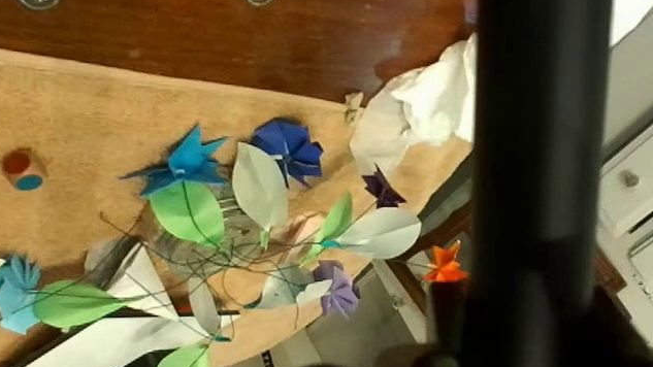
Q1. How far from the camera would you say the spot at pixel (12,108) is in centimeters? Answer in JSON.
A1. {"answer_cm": 45.3}

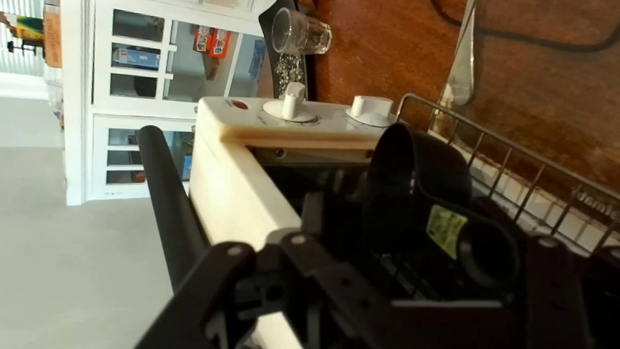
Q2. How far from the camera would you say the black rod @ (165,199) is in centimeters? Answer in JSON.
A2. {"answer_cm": 27.9}

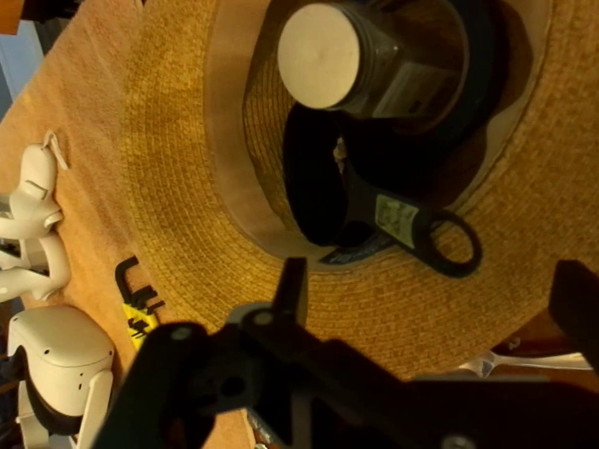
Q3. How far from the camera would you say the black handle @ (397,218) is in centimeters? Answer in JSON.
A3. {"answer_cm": 18.1}

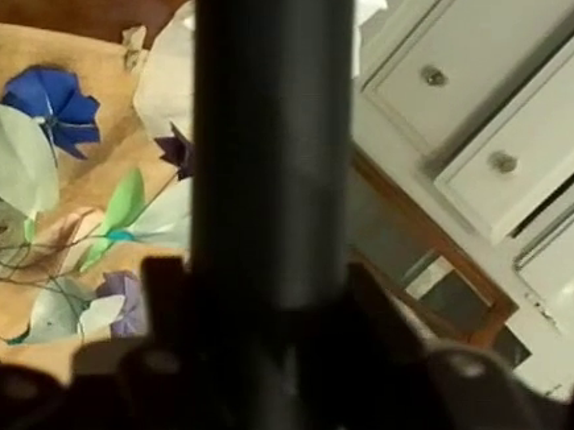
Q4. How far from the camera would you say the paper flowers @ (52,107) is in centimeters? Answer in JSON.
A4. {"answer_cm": 53.0}

